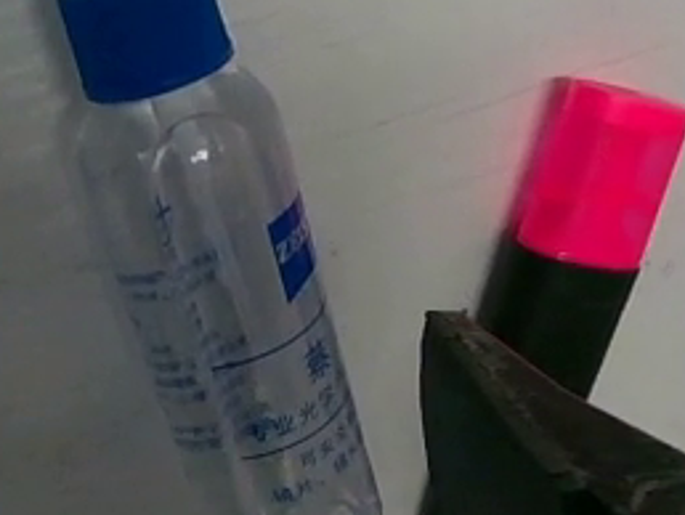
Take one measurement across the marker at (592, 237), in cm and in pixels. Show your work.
True size ≈ 2.6 cm
Endpoints: (514, 211), (642, 255)
Apparent size = √((642 − 514)² + (255 − 211)²) = 135 px
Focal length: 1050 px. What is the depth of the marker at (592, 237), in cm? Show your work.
Depth = focal length × true size ÷ apparent size = 1050 × 2.6 ÷ 135 = 20.2 cm
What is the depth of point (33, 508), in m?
0.190
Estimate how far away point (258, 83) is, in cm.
16.2
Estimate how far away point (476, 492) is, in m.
0.112
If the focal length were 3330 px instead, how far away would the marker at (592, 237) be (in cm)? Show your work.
Depth = focal length × true size ÷ apparent size = 3330 × 2.6 ÷ 135 = 64.1 cm
